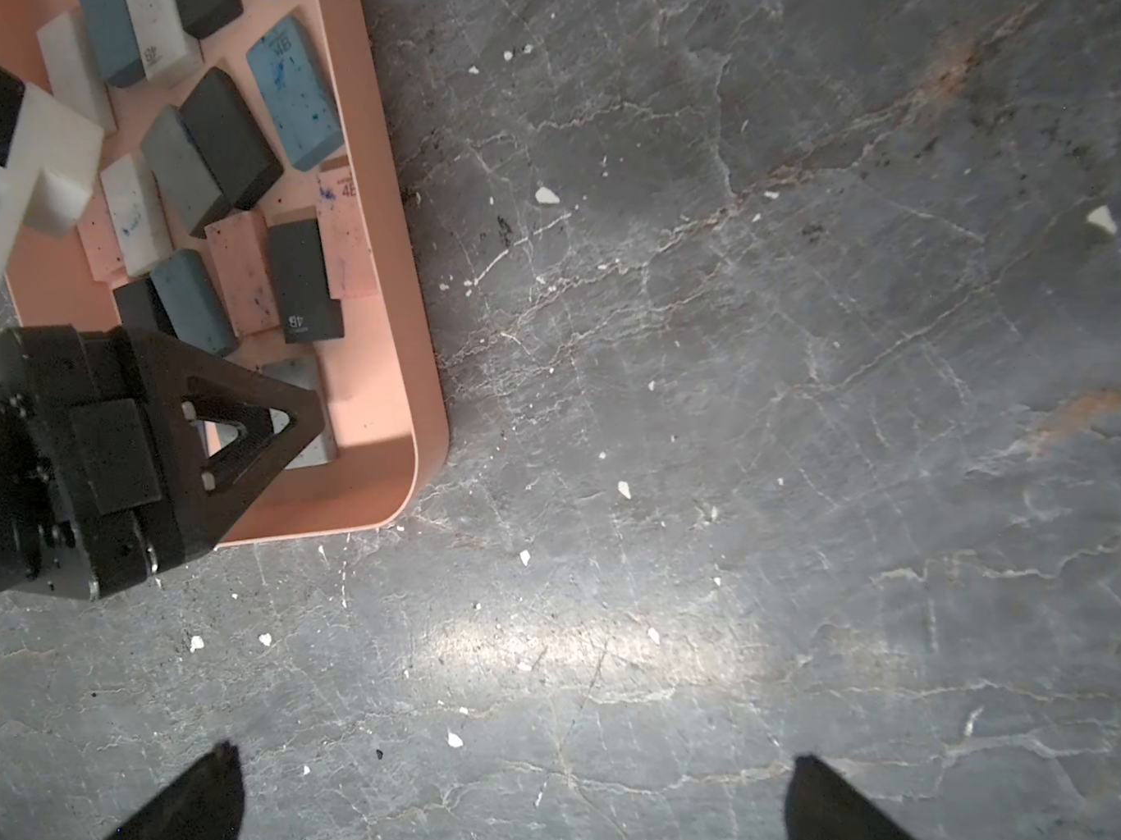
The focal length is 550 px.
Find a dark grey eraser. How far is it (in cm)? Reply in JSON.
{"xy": [185, 180], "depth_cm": 23.8}
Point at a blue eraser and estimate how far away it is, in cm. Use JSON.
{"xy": [283, 60], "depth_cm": 21.7}
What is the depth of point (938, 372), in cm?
17.7
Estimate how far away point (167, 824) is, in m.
0.08
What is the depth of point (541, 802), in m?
0.26
